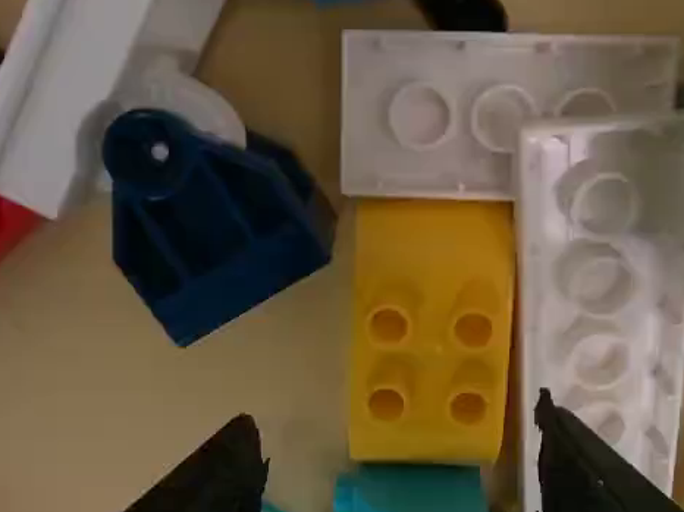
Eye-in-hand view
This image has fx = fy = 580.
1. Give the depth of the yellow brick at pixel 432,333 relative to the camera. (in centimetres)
11.4 cm
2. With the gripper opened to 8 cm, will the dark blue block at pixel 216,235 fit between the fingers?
yes
